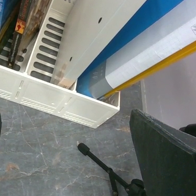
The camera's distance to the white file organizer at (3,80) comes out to 33.7 centimetres.
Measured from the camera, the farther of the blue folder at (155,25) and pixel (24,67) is pixel (24,67).
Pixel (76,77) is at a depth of 34.1 centimetres.
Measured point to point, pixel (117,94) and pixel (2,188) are 23.4 centimetres apart.
